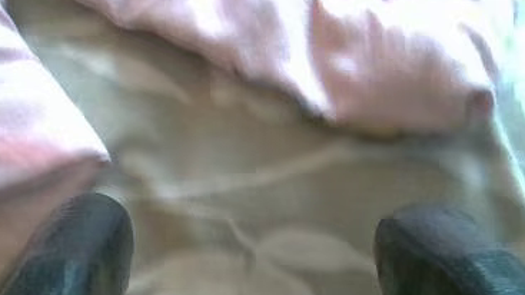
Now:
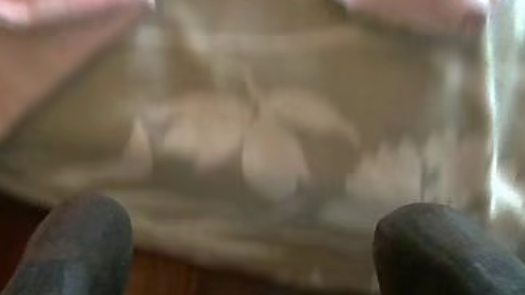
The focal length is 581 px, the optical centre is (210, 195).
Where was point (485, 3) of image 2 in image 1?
[486, 82]
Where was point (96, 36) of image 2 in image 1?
[46, 205]
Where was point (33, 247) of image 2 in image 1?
on the gripper
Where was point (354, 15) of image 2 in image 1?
[339, 128]
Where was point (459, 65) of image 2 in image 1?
[475, 160]
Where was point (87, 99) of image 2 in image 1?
hidden
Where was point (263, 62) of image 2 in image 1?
[247, 202]
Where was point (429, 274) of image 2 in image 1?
on the gripper
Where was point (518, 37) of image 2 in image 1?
out of view
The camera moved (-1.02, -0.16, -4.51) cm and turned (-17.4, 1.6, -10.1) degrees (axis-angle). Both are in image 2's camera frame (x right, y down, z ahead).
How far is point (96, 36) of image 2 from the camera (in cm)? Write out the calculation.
Same point in image 1: (46, 205)
Lens distortion: small
With the camera's turn undone = (46, 205) rotated by (17.4, -1.6, 10.1) degrees = (37, -9)
Shift in x = 37 - 96 = -59 px
Pixels from centre = 37 - 210 = -173 px
Depth = (focal length * move right - pixels from centre * move ahead) / shift = (581 * (-1.02) - (-173) * (-4.51)) / (-59) = (-592.62 - 780.23) / (-59) = -1372.85 / (-59) = 23.3 cm
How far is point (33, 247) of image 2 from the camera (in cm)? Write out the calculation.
Same point in image 1: it moves with the camera, so can't triangulate
Depth ≈ 8.2 cm
